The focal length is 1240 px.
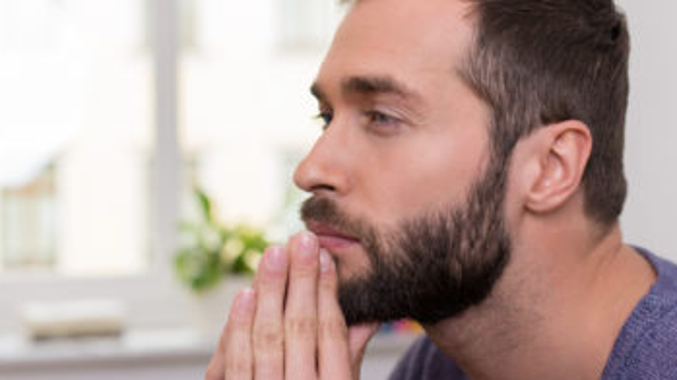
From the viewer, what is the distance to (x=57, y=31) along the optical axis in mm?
2985

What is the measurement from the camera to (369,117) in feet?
4.31

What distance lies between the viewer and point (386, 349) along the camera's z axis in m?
2.86

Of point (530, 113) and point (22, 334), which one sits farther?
point (22, 334)

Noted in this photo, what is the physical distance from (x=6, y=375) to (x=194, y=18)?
3.26ft

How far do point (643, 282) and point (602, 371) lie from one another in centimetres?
11

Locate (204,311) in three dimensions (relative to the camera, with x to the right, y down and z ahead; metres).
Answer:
(-0.30, 0.28, 2.85)

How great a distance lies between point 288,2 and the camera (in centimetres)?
314

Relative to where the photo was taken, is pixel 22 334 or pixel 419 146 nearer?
pixel 419 146

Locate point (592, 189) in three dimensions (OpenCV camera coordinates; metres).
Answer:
(0.27, 0.00, 1.32)

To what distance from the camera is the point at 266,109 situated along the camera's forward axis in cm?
308

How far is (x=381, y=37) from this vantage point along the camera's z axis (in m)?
1.31

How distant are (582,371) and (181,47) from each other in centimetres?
191

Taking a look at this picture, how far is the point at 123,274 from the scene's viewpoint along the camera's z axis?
3.01 metres

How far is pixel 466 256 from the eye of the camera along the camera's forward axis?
1.25 m

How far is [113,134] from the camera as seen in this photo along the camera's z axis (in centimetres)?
300

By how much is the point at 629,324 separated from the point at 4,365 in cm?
180

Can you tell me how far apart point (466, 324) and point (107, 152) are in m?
1.85

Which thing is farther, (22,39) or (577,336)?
(22,39)

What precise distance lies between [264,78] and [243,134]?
0.50 ft

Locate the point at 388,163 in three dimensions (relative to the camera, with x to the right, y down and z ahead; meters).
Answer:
(0.05, -0.03, 1.27)
